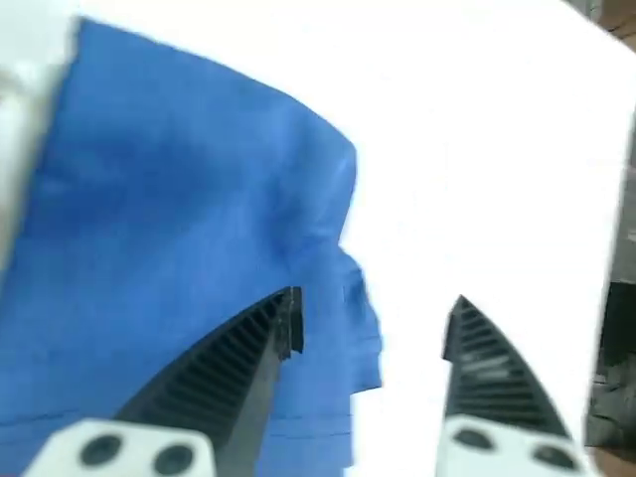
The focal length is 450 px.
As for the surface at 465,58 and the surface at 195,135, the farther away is the surface at 465,58.
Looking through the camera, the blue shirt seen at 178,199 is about 16 centimetres away.
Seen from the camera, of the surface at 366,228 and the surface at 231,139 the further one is the surface at 366,228.
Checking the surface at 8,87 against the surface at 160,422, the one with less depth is the surface at 160,422.
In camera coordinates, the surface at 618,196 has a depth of 36 centimetres.
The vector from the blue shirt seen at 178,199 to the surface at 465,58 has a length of 22 centimetres.
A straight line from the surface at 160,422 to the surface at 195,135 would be 11 centimetres long.
